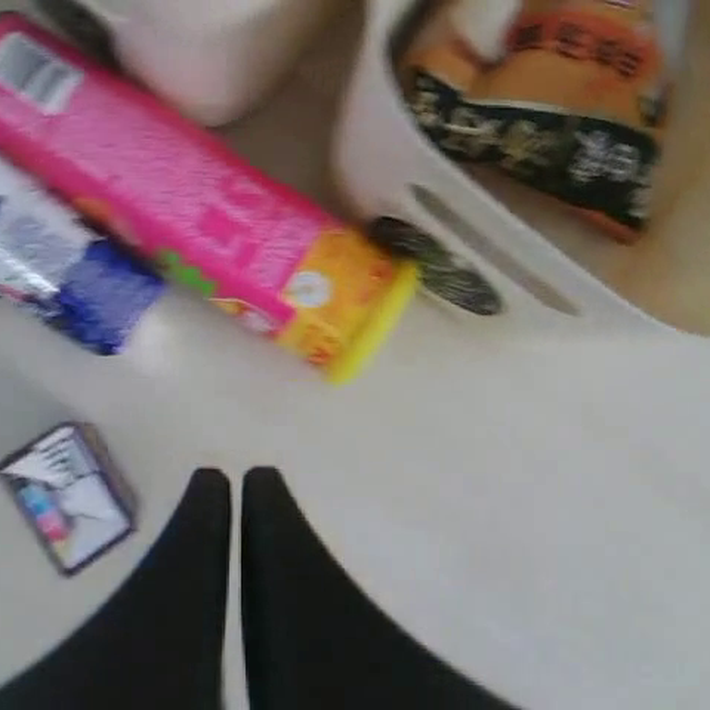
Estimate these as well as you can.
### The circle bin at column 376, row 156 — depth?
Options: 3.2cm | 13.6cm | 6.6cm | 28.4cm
28.4cm

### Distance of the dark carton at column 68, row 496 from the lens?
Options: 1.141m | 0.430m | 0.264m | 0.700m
0.264m

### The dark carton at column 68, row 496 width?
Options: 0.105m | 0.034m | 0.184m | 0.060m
0.034m

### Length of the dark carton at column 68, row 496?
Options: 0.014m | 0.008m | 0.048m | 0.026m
0.048m

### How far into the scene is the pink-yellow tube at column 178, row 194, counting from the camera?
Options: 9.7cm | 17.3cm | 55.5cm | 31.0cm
31.0cm

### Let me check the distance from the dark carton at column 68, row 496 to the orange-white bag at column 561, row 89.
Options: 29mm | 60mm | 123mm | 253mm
253mm

